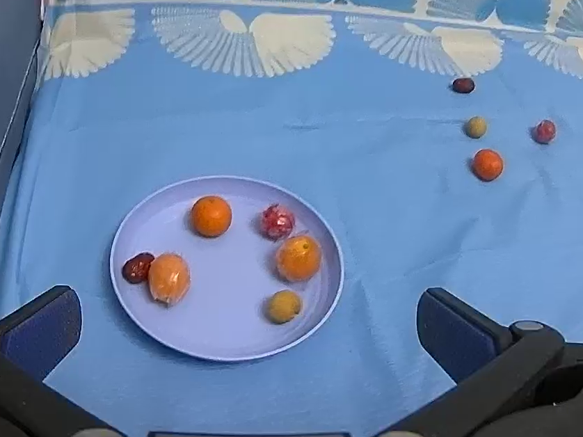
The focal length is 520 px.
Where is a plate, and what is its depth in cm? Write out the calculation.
Pixel: (219, 321)
Edges: (110, 268), (342, 268)
Apparent size = 342 - 110 = 232 px
Real size ≈ 19.9 cm
Distance from the camera = focal length · real size / apparent size = 520 · 19.9 / 232 = 44.6 cm
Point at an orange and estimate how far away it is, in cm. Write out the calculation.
Pixel: (300, 255)
Edges: (275, 264), (320, 253)
Apparent size = √((320 - 275)² + (264 - 253)²) = 46 px
Real size ≈ 3.9 cm
Distance from the camera = focal length · real size / apparent size = 520 · 3.9 / 46 = 44.1 cm
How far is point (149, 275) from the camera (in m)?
0.413
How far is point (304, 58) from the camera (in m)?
0.721
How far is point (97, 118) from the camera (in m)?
0.600
